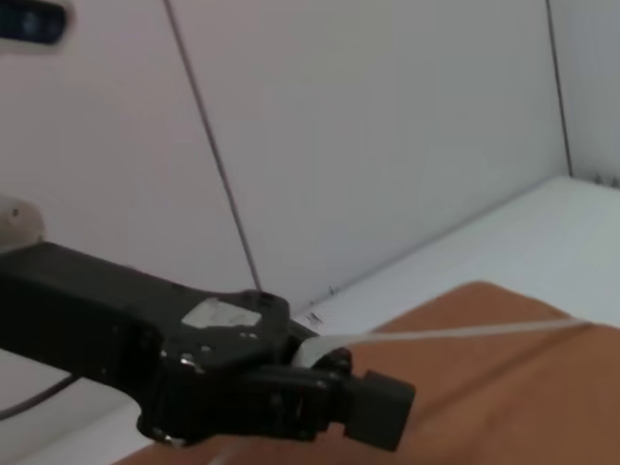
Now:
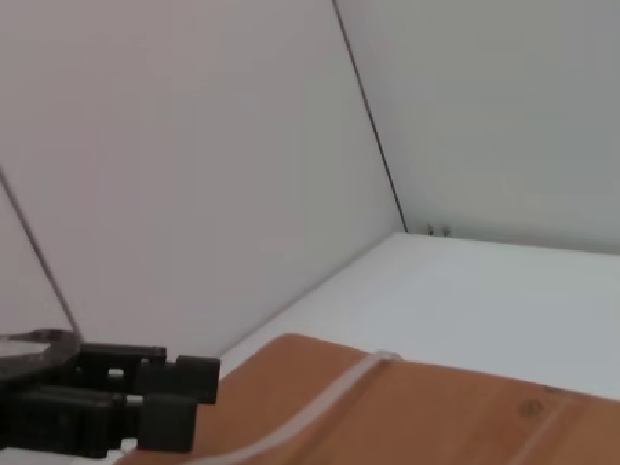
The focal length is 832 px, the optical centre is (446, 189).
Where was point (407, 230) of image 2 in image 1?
[571, 174]
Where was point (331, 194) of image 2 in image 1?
[501, 127]
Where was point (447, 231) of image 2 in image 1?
[616, 182]
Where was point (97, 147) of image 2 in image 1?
[285, 52]
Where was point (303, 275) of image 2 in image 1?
[463, 207]
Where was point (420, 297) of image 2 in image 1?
[585, 250]
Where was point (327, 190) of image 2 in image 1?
[498, 123]
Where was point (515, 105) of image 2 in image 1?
out of view
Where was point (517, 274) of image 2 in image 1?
out of view
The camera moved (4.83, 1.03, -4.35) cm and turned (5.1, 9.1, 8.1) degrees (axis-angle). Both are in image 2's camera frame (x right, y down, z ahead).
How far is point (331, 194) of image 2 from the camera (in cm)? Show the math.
Same point in image 1: (501, 127)
Lens distortion: small
Without the rotation = (501, 127) rotated by (-5.1, -9.1, -8.1) degrees = (365, 203)
Disparity in x = 365 - 331 = 34 px
Pixels from centre = 365 - 446 = -81 px
Depth = (focal length · move right - pixels from centre · move ahead) / disparity = (832 · 4.83 - (-81) · (-4.35)) / 34 = (4018.56 - 352.35) / 34 = 3666.21 / 34 = 107.8 cm
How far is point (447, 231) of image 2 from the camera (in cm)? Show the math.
Same point in image 1: (616, 182)
Lens distortion: small
Without the rotation = (616, 182) rotated by (-5.1, -9.1, -8.1) degrees = (485, 241)
Disparity in x = 485 - 447 = 38 px
Pixels from centre = 485 - 446 = 39 px
Depth = (focal length · move right - pixels from centre · move ahead) / disparity = (832 · 4.83 - 39 · (-4.35)) / 38 = (4018.56 - (-169.65)) / 38 = 4188.21 / 38 = 110.2 cm
